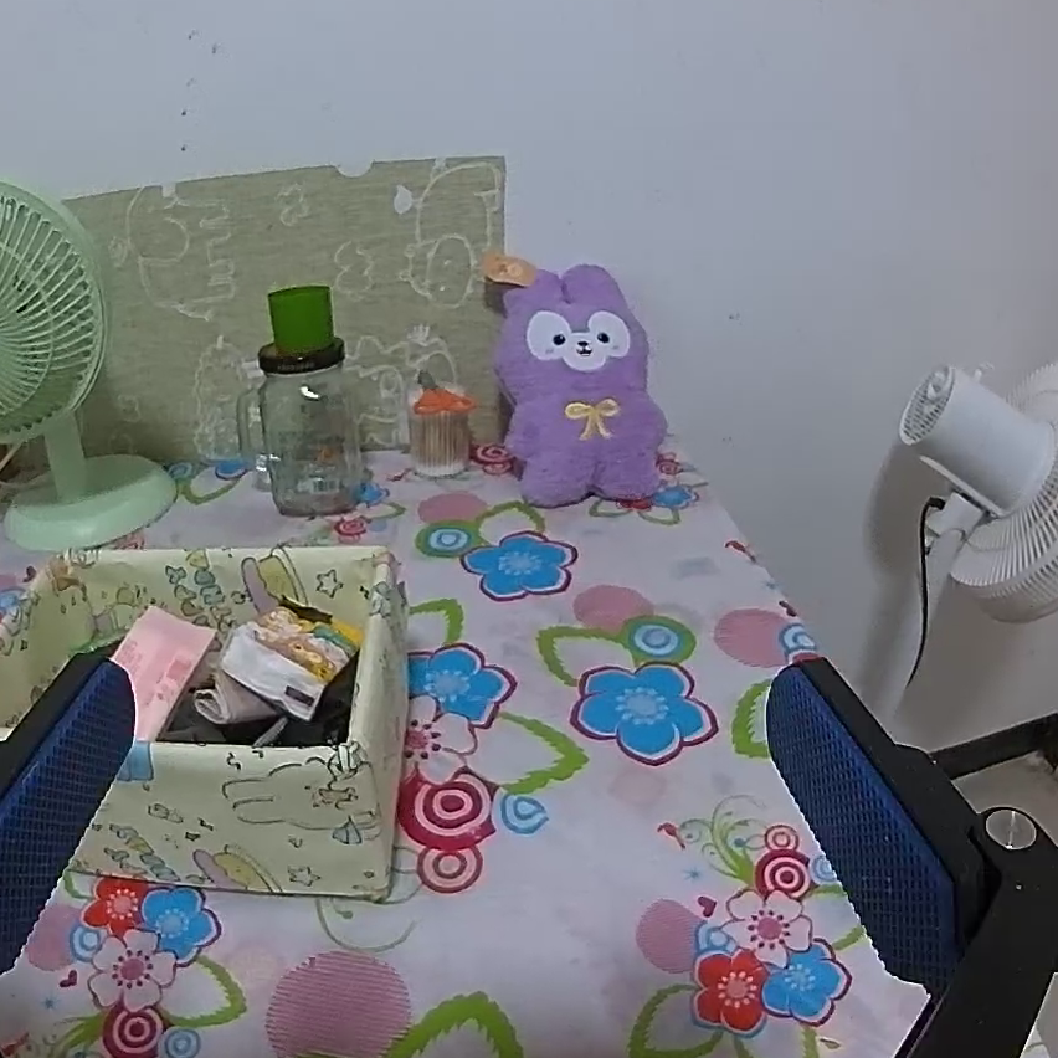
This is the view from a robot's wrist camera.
[request] Test: the purple plush rabbit at [589, 431] width greater than 24 cm? True or false?
[reply] False.
[request] Distance, the white floor fan at [1044, 465] to the purple plush rabbit at [589, 431]? [cm] Number only.
[reply] 47.2
[request] At what distance from the camera does the purple plush rabbit at [589, 431] appear? [cm] Number only.
[reply] 61.8
[request] Find the distance between the white floor fan at [1044, 465] and the camera. [cm] Number only.
[reply] 58.4
